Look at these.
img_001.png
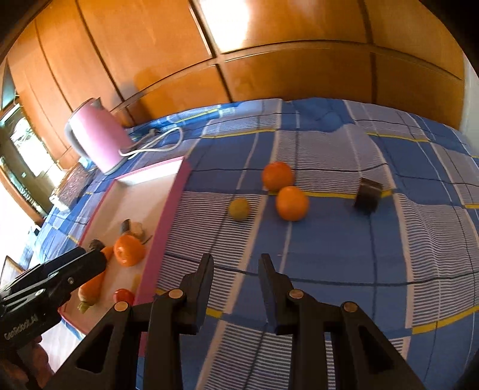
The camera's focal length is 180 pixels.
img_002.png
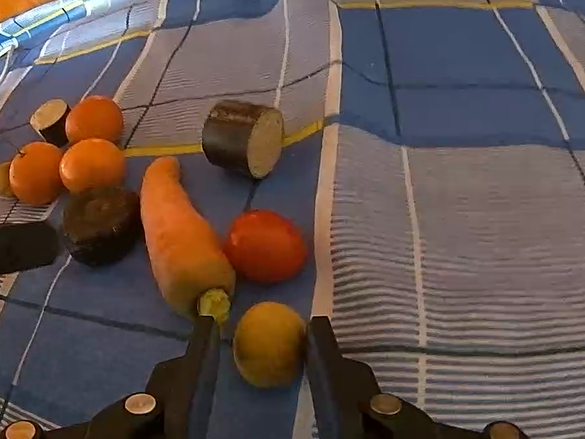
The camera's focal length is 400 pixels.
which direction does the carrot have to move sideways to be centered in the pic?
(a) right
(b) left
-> (a)
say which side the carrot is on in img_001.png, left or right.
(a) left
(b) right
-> (a)
